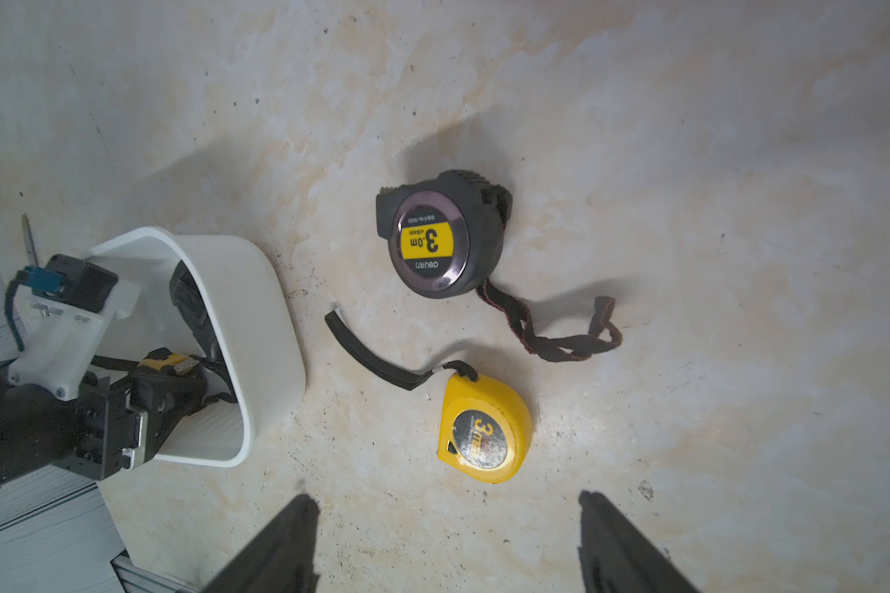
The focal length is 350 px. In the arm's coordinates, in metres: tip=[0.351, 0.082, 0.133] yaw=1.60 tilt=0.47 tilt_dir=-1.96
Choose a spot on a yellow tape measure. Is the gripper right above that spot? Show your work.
Yellow tape measure: pixel (485, 435)
Going straight down, the gripper lands at: (542, 340)
Error right in the picture: about -0.024 m
Error up in the picture: about -0.050 m
Picture right, in the arm's axes = (cos(yaw), sin(yaw)) = (cos(1.60), sin(1.60)) = (-0.029, 1.000)
Picture up, in the arm's axes = (-sin(yaw), cos(yaw)) = (-1.000, -0.029)
Move = error right * picture right + error up * picture up = -0.024 * (-0.029, 1.000) + (-0.050) * (-1.000, -0.029) = (0.051, -0.023) m
New position = tip + move = (0.351, 0.082) + (0.051, -0.023) = (0.402, 0.059) m
Length of the move = sqrt(0.051^2 + (-0.023)^2) = 0.056 m
Lined up (within 0.02 m)? 0.056 >= 0.02, so no
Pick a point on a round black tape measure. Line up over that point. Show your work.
Round black tape measure: pixel (437, 236)
Going straight down, the gripper lands at: (542, 340)
Error right in the picture: about -0.047 m
Error up in the picture: about 0.057 m
Picture right, in the arm's axes = (cos(yaw), sin(yaw)) = (cos(1.60), sin(1.60)) = (-0.029, 1.000)
Picture up, in the arm's axes = (-sin(yaw), cos(yaw)) = (-1.000, -0.029)
Move = error right * picture right + error up * picture up = -0.047 * (-0.029, 1.000) + 0.057 * (-1.000, -0.029) = (-0.056, -0.049) m
New position = tip + move = (0.351, 0.082) + (-0.056, -0.049) = (0.295, 0.033) m
Length of the move = sqrt((-0.056)^2 + (-0.049)^2) = 0.074 m
Lined up already (within 0.02 m)? 0.074 >= 0.02, so no
